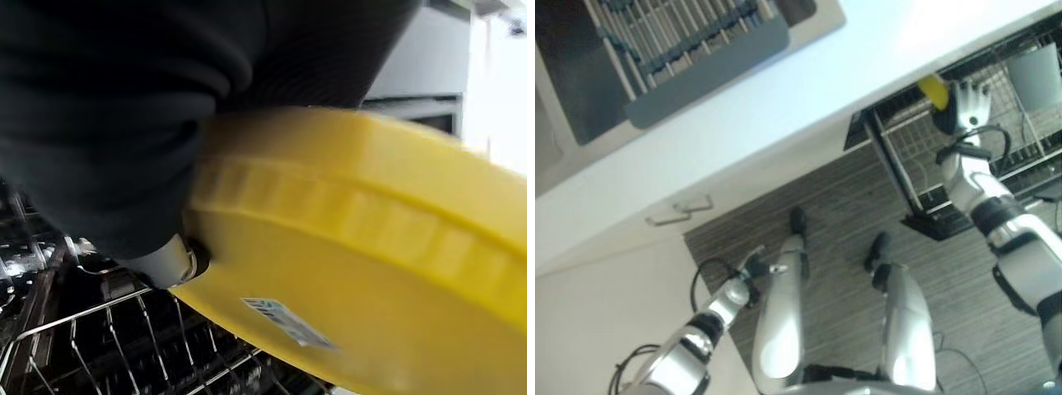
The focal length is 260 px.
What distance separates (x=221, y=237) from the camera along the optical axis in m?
0.10

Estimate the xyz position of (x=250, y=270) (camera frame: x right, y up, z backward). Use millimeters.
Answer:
(0, -26, -112)

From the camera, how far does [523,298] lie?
0.191 feet

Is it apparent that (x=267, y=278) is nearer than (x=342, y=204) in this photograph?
No

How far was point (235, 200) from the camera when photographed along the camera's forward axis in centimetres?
7.6

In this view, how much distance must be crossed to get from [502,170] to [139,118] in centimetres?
8.8

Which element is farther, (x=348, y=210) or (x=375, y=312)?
(x=375, y=312)

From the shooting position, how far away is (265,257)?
0.313ft

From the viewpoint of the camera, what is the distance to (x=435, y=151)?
67 mm

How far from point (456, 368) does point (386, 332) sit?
3.3 cm

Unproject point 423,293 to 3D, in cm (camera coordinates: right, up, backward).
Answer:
(4.7, -2.3, -7.2)

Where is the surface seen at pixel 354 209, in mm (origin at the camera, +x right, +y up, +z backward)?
(26, 0, -65)

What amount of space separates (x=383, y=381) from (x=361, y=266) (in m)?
0.14

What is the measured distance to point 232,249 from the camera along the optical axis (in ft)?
0.34

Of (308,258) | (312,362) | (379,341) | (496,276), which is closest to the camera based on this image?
(496,276)

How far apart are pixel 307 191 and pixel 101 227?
5.4 centimetres

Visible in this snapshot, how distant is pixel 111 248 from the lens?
0.249 feet

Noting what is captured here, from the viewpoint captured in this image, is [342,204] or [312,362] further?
[312,362]

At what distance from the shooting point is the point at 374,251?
65mm

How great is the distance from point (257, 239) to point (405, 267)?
1.68 inches

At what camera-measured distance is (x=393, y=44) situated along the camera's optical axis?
0.07 metres

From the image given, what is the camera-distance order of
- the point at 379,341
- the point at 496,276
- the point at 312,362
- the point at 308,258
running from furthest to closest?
the point at 312,362 > the point at 379,341 > the point at 308,258 > the point at 496,276

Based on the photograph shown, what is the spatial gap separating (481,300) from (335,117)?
59 millimetres
